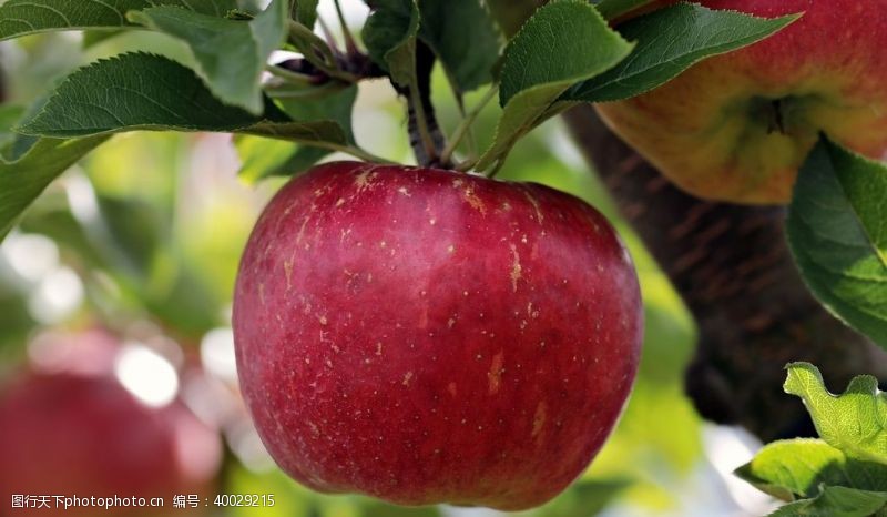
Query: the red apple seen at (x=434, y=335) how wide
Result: 8.1 cm.
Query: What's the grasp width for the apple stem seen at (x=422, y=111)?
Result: 0.6 cm.
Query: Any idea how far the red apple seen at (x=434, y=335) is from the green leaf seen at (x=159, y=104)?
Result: 7.2 cm.
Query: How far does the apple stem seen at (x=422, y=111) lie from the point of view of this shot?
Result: 37.8 cm.
